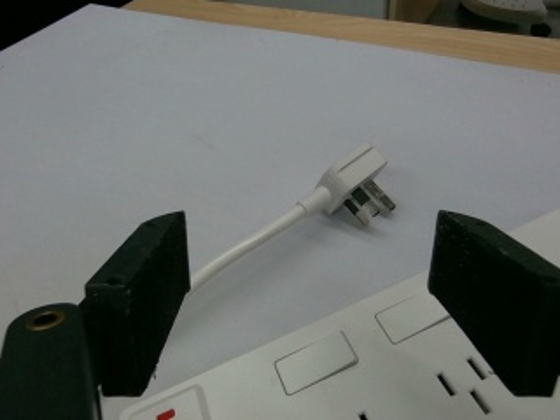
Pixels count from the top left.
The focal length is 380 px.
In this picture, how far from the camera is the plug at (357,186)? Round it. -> approx. 20cm
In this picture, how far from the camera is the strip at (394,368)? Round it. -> approx. 14cm
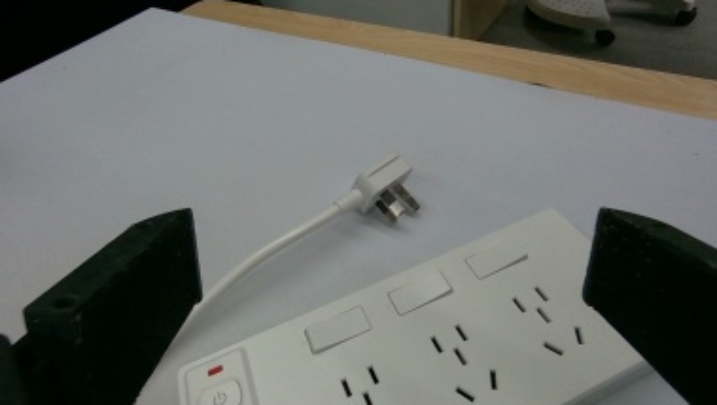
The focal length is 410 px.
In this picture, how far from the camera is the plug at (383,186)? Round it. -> approx. 25cm
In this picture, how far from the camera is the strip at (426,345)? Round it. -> approx. 19cm
